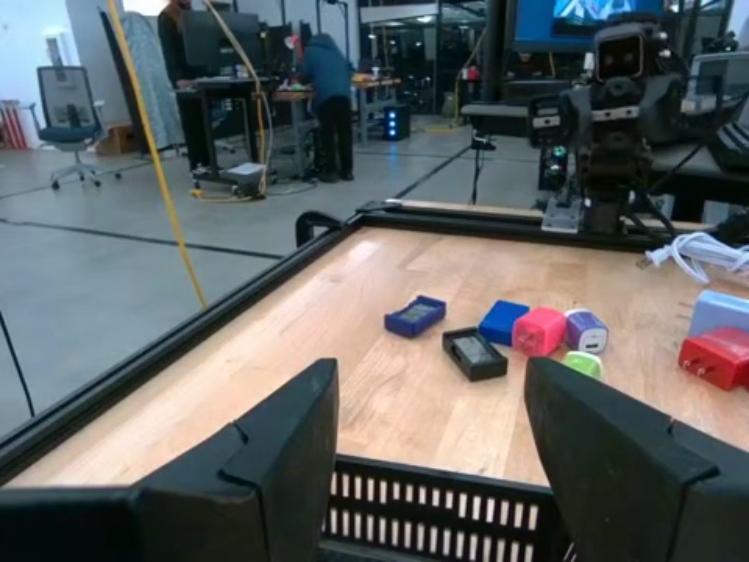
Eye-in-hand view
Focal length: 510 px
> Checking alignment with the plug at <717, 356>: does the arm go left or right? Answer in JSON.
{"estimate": "right"}
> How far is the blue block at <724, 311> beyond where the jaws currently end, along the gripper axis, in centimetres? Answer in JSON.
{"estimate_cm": 31}
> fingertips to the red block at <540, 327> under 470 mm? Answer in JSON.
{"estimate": true}
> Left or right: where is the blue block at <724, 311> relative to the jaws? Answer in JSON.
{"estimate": "right"}
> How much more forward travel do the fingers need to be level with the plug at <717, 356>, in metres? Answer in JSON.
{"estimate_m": 0.26}
